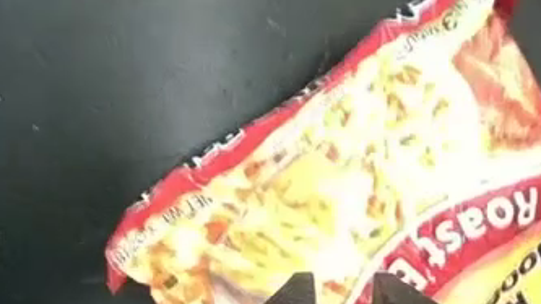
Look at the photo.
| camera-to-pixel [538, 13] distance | 19 cm |
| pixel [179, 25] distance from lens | 15 cm |
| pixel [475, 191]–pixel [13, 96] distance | 12 cm |
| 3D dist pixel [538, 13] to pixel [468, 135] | 9 cm |
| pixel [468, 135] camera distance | 13 cm |
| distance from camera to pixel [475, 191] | 12 cm |
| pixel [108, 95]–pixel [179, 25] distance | 3 cm |
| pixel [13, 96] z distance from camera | 14 cm |
